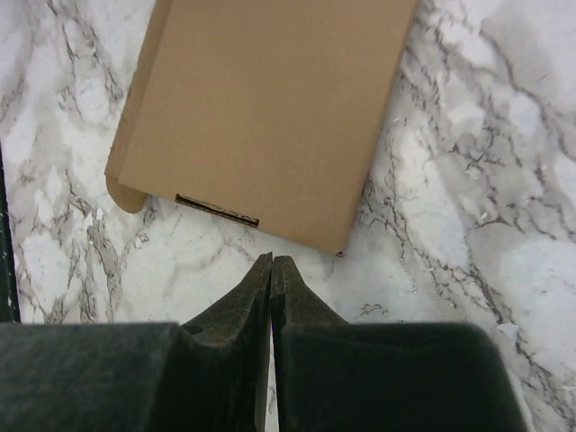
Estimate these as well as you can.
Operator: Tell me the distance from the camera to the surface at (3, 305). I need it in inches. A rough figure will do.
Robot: 10 in
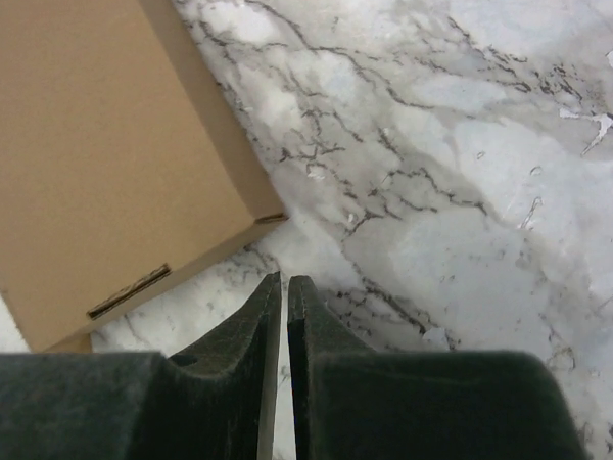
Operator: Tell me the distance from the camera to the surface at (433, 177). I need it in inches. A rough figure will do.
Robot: 6 in
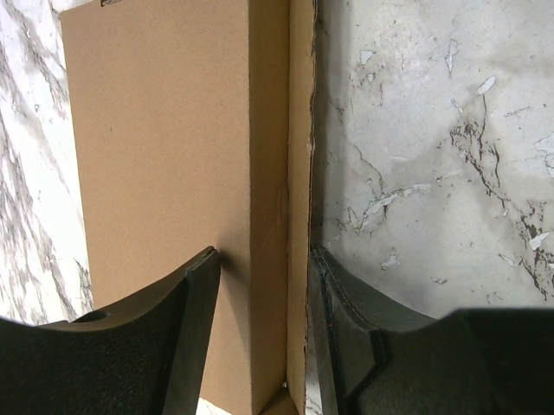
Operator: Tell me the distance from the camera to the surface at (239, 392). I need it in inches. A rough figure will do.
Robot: 6 in
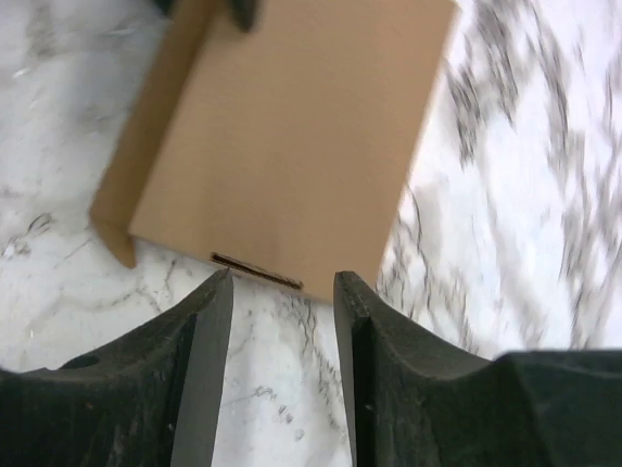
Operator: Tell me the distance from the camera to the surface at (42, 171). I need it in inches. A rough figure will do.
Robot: 8 in
